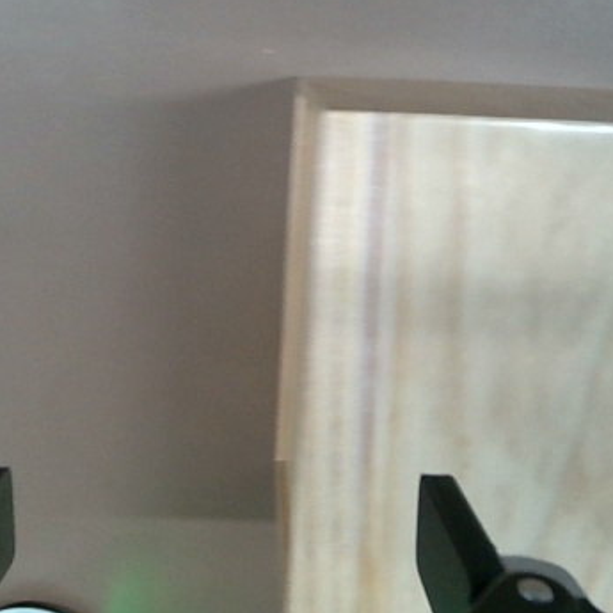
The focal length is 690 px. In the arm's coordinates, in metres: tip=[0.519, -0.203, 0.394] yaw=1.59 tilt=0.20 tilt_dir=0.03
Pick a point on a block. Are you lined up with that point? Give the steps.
Block: pixel (548, 285)
Where the gripper would land: (244, 188)
Gap right in the image ~ 0.159 m
Gap up in the image ~ -0.013 m
Image right, in the arm's axes = (cos(yaw), sin(yaw)) = (cos(1.59), sin(1.59)) = (-0.019, 1.000)
Image up, in the arm's axes = (-sin(yaw), cos(yaw)) = (-1.000, -0.019)
Move = gap right * image right + gap up * image up = 0.159 * (-0.019, 1.000) + (-0.013) * (-1.000, -0.019) = (0.010, 0.159) m
Goal = tip + move = (0.519, -0.203) + (0.010, 0.159) = (0.529, -0.044) m
Length of the move = sqrt(0.010**2 + 0.159**2) = 0.159 m
Lined up (within 0.02 m)? 0.159 >= 0.02, so no
